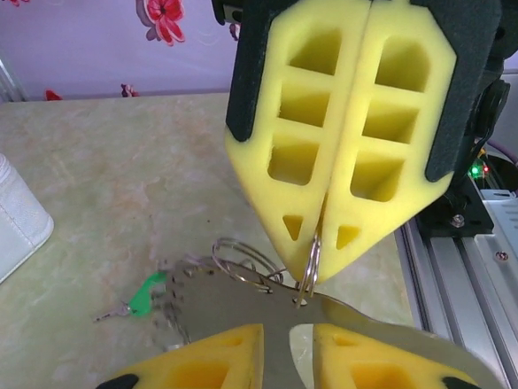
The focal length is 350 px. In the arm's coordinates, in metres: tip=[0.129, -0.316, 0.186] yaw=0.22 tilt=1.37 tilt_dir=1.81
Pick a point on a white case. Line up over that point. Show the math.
White case: pixel (27, 225)
Where the gripper would land: (287, 318)
Offset right in the picture ≈ -0.283 m
Offset up in the picture ≈ 0.199 m
Picture right, in the arm's axes = (cos(yaw), sin(yaw)) = (cos(0.22), sin(0.22)) = (0.976, 0.218)
Picture up, in the arm's axes = (-sin(yaw), cos(yaw)) = (-0.218, 0.976)
Move = offset right · picture right + offset up · picture up = -0.283 · (0.976, 0.218) + 0.199 · (-0.218, 0.976) = (-0.320, 0.133) m
New position = tip + move = (0.129, -0.316) + (-0.320, 0.133) = (-0.191, -0.183) m
Distance to move = √((-0.320)² + 0.133²) = 0.347 m
Lined up before the move (within 0.02 m)? 0.347 ≥ 0.02, so no
